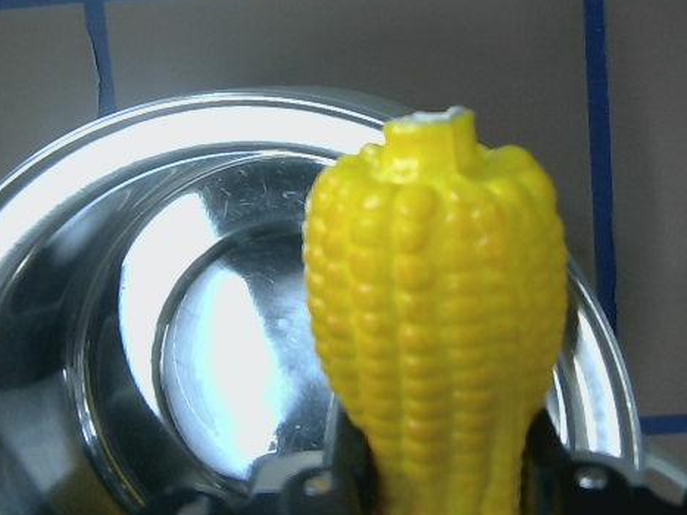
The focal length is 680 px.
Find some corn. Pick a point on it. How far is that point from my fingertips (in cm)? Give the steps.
Where the fingertips would meet: pixel (435, 423), depth: about 16.0 cm
Corn: pixel (434, 255), depth: about 11.0 cm
Ahead = object depth - fingertip depth = 11.0 - 16.0 = -5.0 cm
Right of the fingertips: about -0.4 cm
Down from the fingertips: about -4.5 cm
Total distance = sqrt(ahead^2 + right^2 + down^2) = sqrt((-5.0)^2 + (-0.4)^2 + (-4.5)^2) = 6.7 cm
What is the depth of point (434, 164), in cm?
11.9
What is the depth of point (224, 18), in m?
0.331
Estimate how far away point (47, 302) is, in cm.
25.2
